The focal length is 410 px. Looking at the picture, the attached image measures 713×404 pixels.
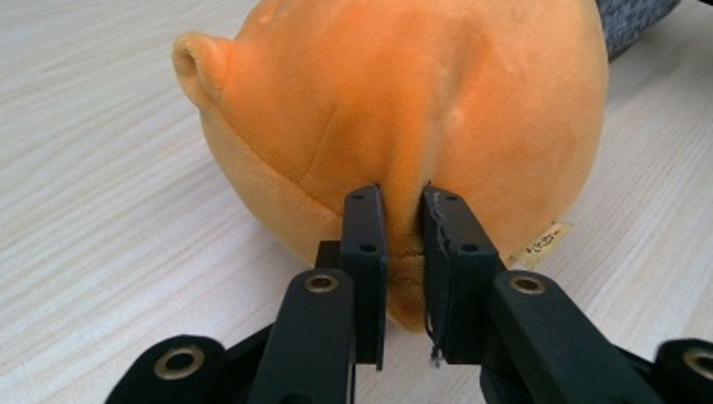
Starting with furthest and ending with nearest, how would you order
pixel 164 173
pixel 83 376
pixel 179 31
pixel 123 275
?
pixel 179 31 → pixel 164 173 → pixel 123 275 → pixel 83 376

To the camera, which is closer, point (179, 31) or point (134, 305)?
point (134, 305)

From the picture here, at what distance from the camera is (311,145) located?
4.06 inches

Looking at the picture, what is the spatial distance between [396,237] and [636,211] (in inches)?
6.17

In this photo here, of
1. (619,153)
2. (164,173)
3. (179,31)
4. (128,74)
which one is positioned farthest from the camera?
(179,31)

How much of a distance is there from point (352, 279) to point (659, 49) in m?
0.33

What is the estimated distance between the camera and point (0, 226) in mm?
178

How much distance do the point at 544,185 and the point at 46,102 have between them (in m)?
0.25

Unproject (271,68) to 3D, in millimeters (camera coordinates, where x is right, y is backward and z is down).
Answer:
(-23, -112, -37)

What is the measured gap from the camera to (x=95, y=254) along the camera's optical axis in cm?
17.2

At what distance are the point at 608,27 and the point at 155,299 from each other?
0.914ft

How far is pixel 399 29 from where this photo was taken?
0.12m

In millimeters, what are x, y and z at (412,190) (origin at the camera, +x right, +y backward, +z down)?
(14, -101, -3)

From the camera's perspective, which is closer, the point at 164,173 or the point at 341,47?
the point at 341,47

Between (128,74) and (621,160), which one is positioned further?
(128,74)

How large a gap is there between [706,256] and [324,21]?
19.7cm

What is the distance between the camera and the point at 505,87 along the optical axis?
0.378 ft

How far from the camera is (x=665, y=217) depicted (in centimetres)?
19.4

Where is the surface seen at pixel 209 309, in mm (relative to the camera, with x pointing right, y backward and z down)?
(-57, -160, 42)

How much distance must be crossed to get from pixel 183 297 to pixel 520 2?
0.16 m

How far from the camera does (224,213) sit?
0.611 feet

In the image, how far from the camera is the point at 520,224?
0.374 feet

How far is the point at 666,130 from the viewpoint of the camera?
0.759 feet
